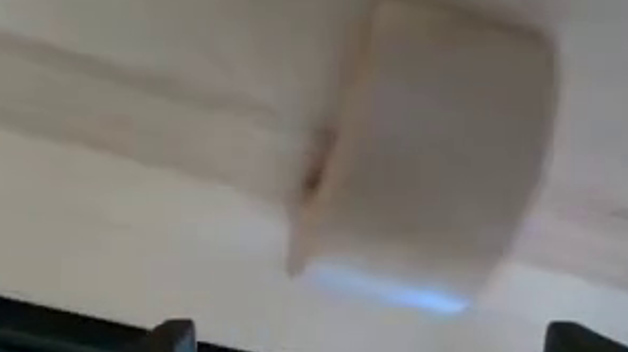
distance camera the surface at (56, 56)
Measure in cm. 13.0 centimeters.
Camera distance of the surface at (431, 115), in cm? Somewhere near 11.6 centimeters.
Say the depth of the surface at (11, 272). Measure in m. Estimated at 0.176 meters.
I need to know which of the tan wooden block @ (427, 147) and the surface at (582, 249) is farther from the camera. The surface at (582, 249) is further.
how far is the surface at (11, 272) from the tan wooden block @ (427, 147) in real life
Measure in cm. Looks like 11.8 centimeters.
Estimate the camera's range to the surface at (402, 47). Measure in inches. 4.5 inches from the camera.
